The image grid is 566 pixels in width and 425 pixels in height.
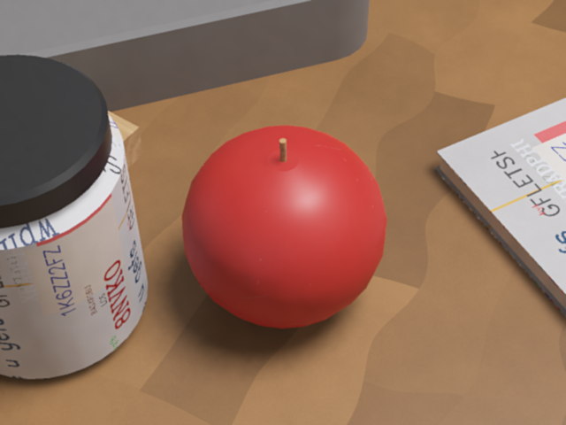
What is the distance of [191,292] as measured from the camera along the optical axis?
44.7cm

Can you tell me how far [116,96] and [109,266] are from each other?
15.0cm

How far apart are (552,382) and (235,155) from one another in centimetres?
15.5

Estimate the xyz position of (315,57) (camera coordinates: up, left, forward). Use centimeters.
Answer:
(8.0, -1.7, 54.0)

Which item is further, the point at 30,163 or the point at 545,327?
the point at 545,327

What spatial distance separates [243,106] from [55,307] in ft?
0.586

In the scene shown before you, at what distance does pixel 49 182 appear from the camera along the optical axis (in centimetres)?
34.6

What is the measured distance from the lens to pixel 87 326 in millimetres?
399

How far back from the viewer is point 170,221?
47.4cm

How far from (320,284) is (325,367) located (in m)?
0.048

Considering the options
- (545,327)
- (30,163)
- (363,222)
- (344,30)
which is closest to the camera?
(30,163)

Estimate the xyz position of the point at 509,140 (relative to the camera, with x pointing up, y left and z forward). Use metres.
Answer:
(0.034, -0.106, 0.489)

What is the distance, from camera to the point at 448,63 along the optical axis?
0.544 metres

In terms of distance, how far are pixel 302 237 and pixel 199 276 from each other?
0.050 meters

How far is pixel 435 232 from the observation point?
46.8cm

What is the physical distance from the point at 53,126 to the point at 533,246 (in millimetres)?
209

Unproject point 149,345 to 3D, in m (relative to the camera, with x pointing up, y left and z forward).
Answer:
(-0.055, 0.055, 0.429)

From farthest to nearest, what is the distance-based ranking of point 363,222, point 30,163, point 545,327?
point 545,327
point 363,222
point 30,163

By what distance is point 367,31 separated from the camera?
562 millimetres

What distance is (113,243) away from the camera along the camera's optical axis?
0.384 metres

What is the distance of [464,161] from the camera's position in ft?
1.574
